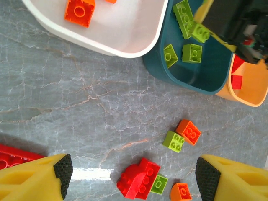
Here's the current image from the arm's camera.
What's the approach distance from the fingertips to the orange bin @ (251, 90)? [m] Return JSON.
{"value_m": 0.307}

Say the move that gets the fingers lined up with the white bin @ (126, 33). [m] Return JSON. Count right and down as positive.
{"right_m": -0.013, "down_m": -0.055}

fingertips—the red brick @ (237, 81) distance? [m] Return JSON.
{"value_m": 0.374}

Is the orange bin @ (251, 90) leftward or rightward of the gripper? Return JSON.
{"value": "right"}

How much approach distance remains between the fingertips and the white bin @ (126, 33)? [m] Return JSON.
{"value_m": 0.208}

